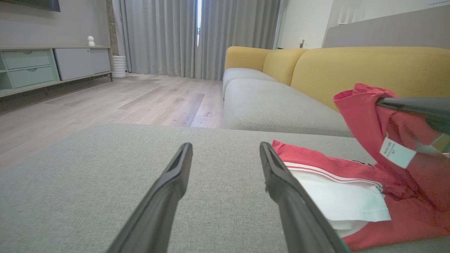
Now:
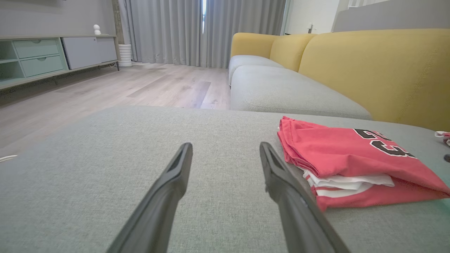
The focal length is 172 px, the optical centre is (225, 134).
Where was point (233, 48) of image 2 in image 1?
[227, 61]
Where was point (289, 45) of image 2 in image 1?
[281, 59]
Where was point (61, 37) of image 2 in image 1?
[53, 48]
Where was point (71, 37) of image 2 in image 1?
[64, 48]
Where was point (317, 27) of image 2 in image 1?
[308, 42]
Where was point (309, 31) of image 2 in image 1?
[301, 45]
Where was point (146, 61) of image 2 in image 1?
[141, 72]
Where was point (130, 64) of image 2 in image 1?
[124, 75]
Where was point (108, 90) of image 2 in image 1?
[100, 102]
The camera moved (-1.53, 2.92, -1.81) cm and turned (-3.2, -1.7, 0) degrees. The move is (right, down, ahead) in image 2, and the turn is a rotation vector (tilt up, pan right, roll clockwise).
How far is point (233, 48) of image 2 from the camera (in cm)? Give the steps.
Match in image 1: (227, 61)
Lens distortion: small
Without the rotation = (227, 61) rotated by (3.2, 1.7, 0) degrees = (232, 49)
Shift in x = 232 - 233 = -1 px, too small to triangulate
Depth ~ 266.3 cm
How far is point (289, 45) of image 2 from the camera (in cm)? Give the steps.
Match in image 1: (281, 59)
Lens distortion: small
Without the rotation = (281, 59) rotated by (3.2, 1.7, 0) degrees = (288, 46)
Shift in x = 288 - 289 = -1 px, too small to triangulate
Depth ~ 184.5 cm
